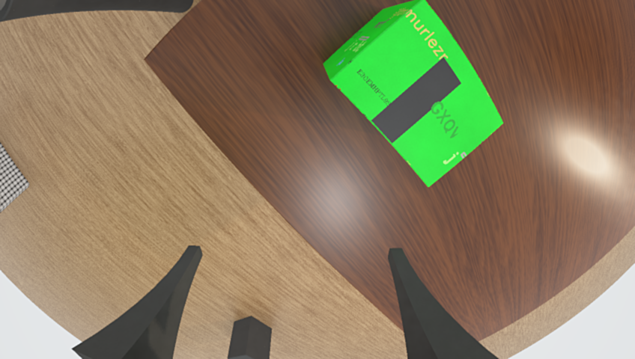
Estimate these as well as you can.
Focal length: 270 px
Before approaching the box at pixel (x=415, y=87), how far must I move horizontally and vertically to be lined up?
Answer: right by 73 millimetres, up by 59 millimetres
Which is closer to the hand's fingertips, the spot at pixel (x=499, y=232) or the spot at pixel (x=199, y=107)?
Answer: the spot at pixel (x=199, y=107)
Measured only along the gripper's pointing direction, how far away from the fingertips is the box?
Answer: approx. 80 millimetres
